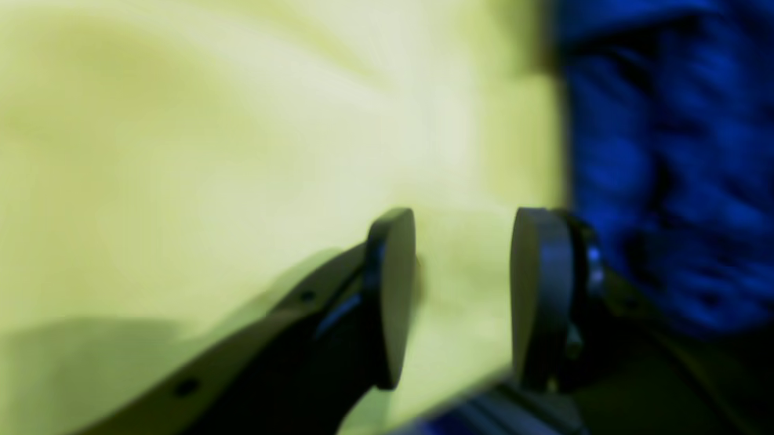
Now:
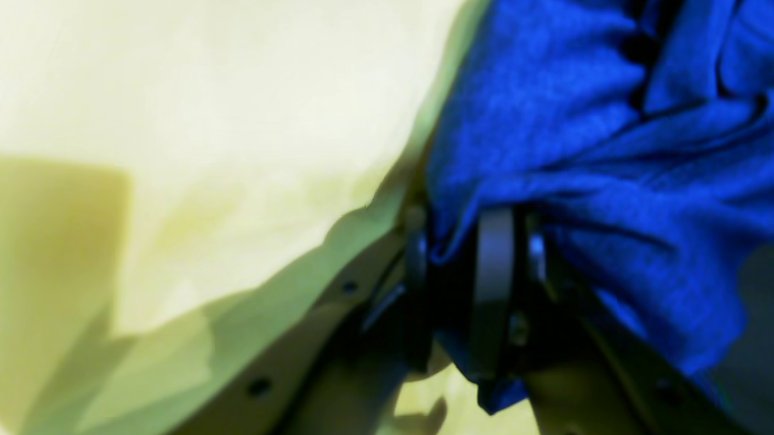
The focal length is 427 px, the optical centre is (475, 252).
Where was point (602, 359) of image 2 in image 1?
on the gripper
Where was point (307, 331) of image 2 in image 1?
on the gripper
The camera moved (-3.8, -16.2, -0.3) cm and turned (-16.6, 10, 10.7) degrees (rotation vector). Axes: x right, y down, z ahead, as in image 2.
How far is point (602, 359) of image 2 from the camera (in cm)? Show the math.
Same point in image 1: it moves with the camera, so can't triangulate
Depth by eye ≈ 7.0 cm
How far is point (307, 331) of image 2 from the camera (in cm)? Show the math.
Same point in image 1: it moves with the camera, so can't triangulate
Depth by eye ≈ 7.2 cm
